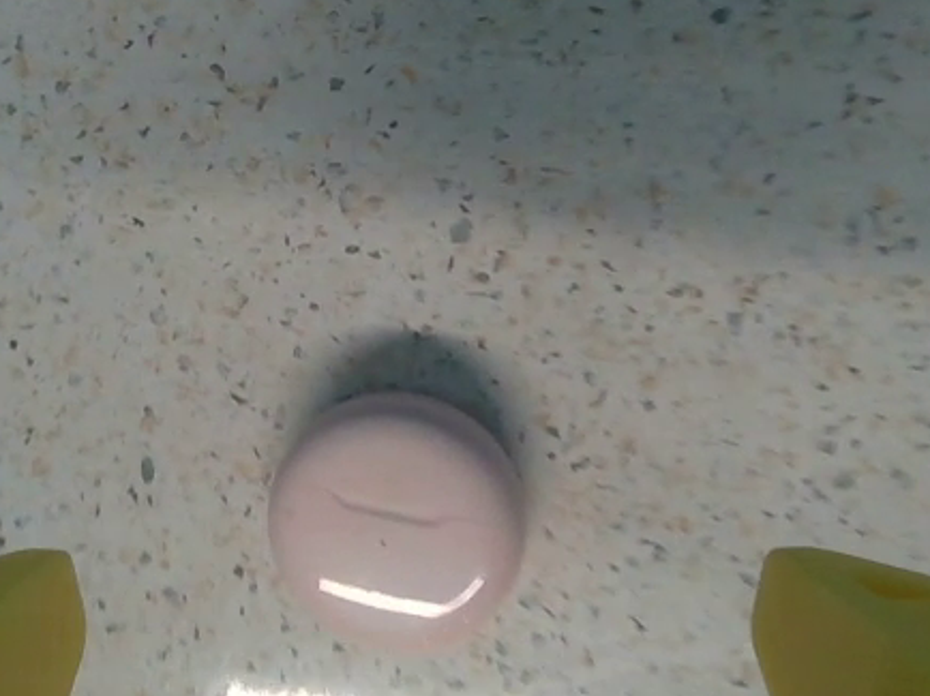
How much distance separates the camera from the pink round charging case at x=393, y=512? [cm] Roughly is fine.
15 cm from the camera.
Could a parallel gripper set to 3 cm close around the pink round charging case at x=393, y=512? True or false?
False.
